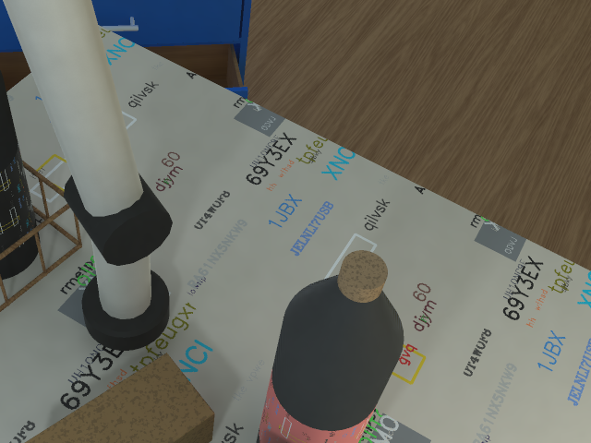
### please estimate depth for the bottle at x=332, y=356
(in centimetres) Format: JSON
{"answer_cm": 52.9}

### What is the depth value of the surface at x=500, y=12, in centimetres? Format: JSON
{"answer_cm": 270.6}

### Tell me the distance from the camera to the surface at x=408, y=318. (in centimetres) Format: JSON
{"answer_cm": 85.1}

